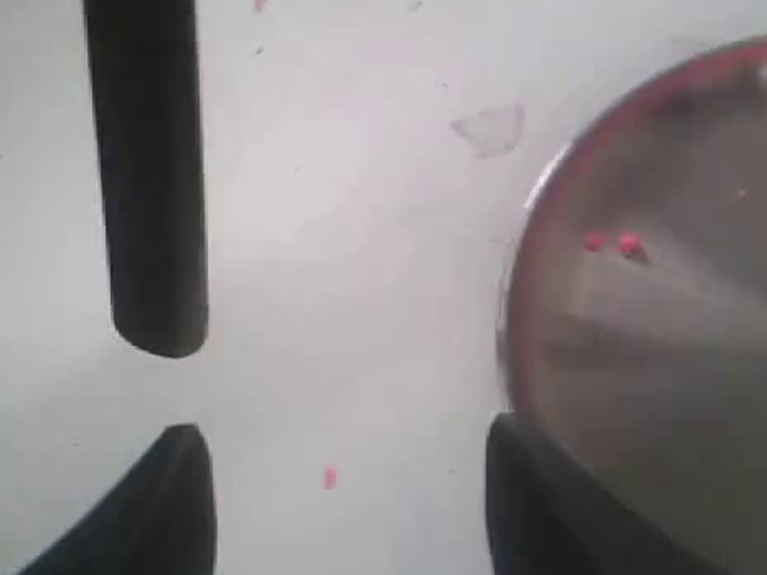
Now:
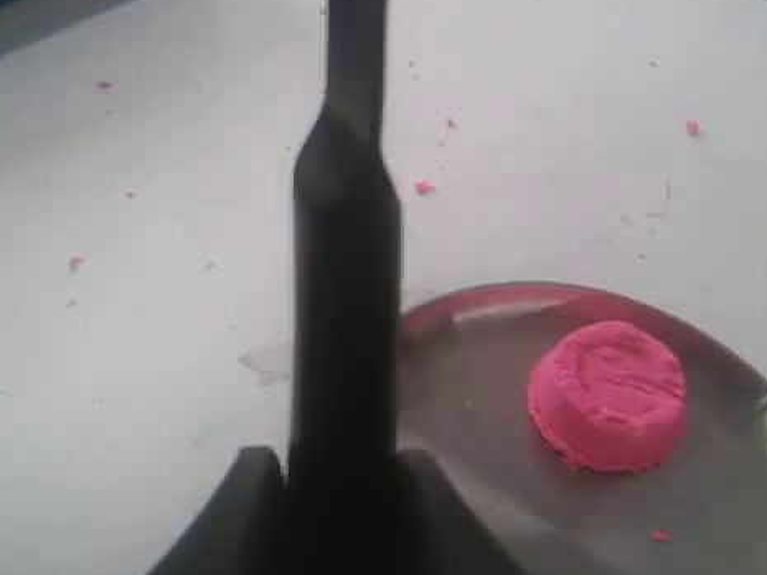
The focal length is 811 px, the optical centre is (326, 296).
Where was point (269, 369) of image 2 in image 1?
[487, 139]
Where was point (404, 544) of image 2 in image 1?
on the gripper
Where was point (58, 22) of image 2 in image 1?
out of view
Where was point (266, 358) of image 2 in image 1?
[483, 125]
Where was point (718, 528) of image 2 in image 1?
out of view
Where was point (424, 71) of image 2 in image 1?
out of view
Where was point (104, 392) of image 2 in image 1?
[294, 158]
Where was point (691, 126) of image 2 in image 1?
out of view
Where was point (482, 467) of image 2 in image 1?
[752, 274]
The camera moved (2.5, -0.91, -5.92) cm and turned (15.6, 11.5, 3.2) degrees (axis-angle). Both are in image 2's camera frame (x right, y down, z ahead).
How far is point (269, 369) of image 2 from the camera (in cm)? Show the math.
Match in image 1: (487, 139)
Lens distortion: small
Corrected for the turn = (487, 139) rotated by (-15.6, -11.5, -3.2) degrees = (317, 359)
Shift in x = 317 - 269 = 48 px
Pixels from centre = 317 - 326 = -9 px
Depth = (focal length * move right - pixels from centre * move ahead) / shift = (811 * 2.5 - (-9) * (-5.92)) / 48 = (2027.5 - 53.28) / 48 = 1974.22 / 48 = 41.1 cm
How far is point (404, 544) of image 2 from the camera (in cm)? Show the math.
Match in image 1: it moves with the camera, so can't triangulate
Estimated depth ~ 8.7 cm
